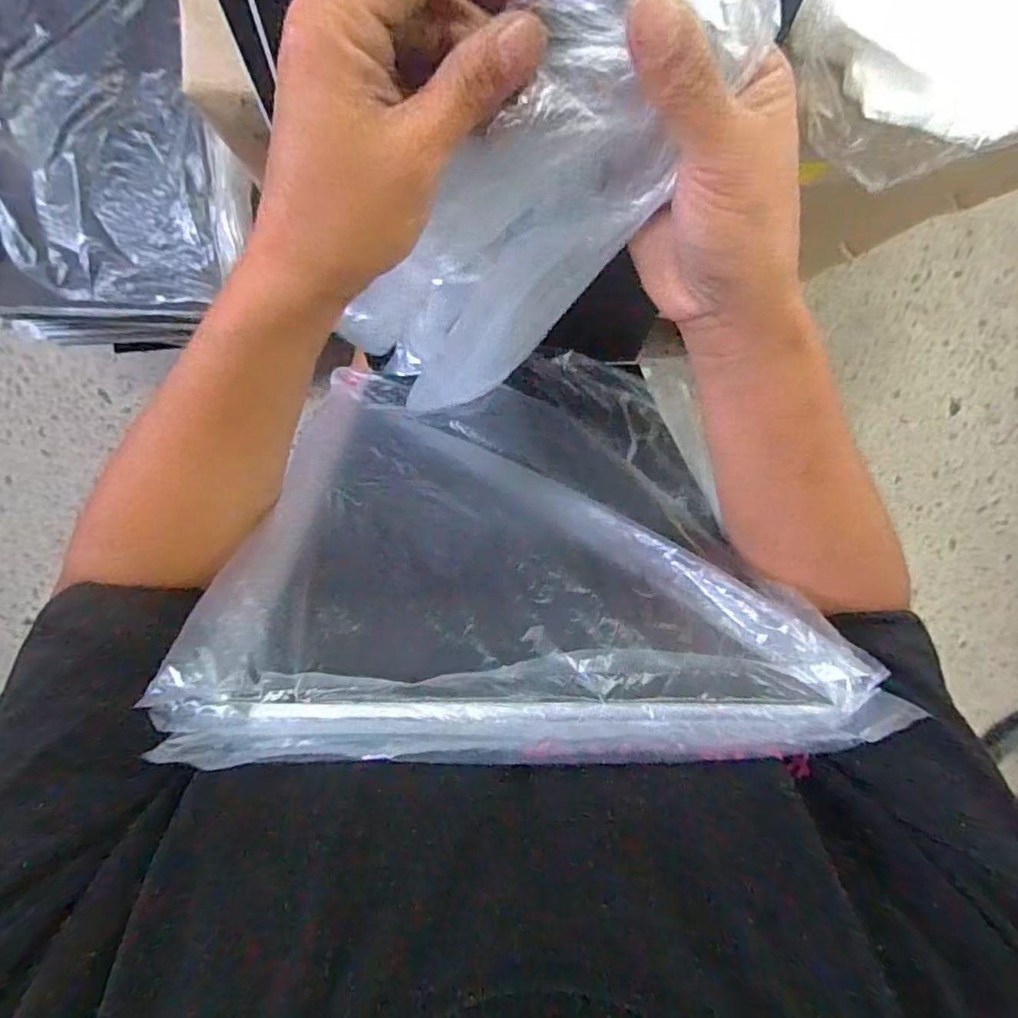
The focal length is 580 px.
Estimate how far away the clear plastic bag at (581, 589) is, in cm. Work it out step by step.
Opposite edges: (149, 718), (920, 708)
Actual span ~ 47.3 cm
Span in the image = sqrt((920 - 149)**2 + (718 - 708)**2) = 771 px
Distance from the camera = focal length * actual span / span in the image = 580 * 47.3 / 771 = 35.6 cm
